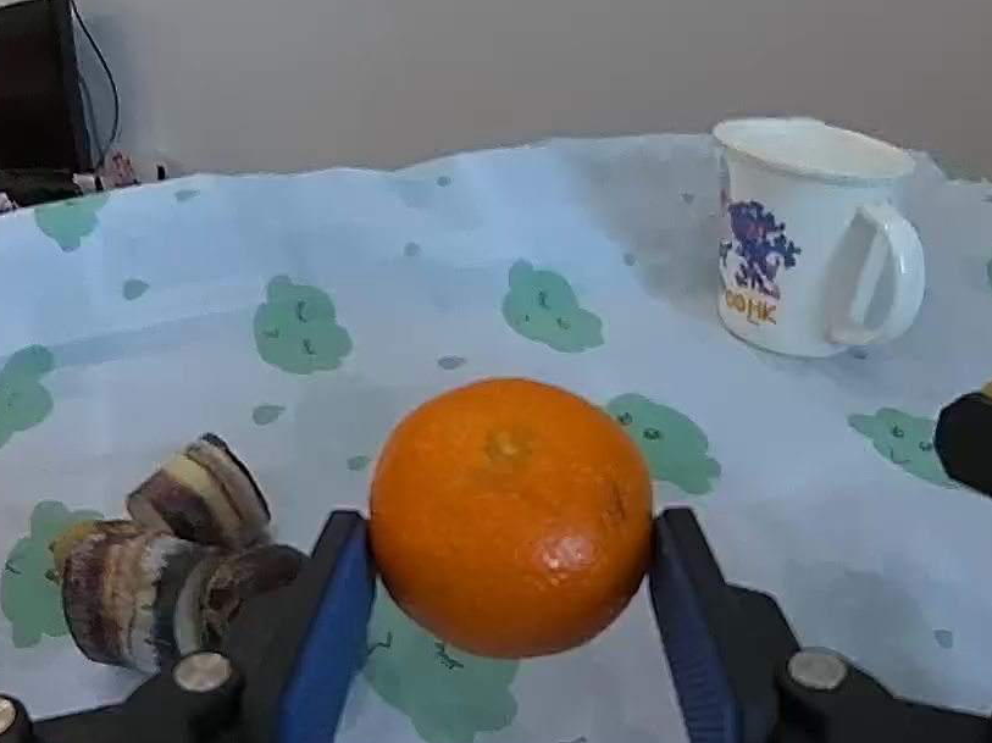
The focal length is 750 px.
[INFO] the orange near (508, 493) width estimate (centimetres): 4
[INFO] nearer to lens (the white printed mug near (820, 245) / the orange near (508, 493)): orange
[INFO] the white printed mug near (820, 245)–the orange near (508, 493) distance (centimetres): 25
